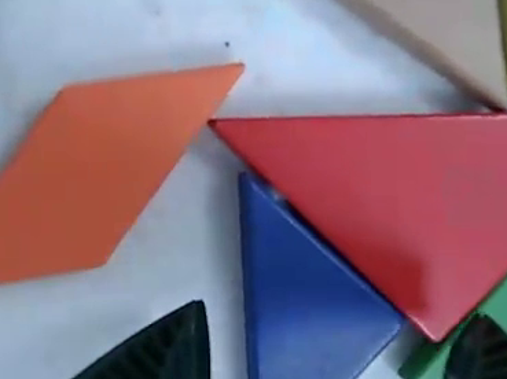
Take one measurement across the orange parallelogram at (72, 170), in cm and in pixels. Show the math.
Real size ≈ 2.6 cm
Endpoints: (25, 135), (137, 218)
Apparent size = √((137 - 25)² + (218 - 135)²) = 139 px
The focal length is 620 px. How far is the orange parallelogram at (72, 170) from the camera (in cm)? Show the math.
Distance = focal length · real size / apparent size = 620 · 2.6 / 139 = 11.6 cm
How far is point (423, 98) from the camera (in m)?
0.13
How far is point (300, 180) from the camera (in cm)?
12.4
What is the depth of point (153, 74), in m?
0.12
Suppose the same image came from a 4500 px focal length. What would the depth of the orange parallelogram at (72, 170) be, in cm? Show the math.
Distance = focal length · real size / apparent size = 4500 · 2.6 / 139 = 84.2 cm
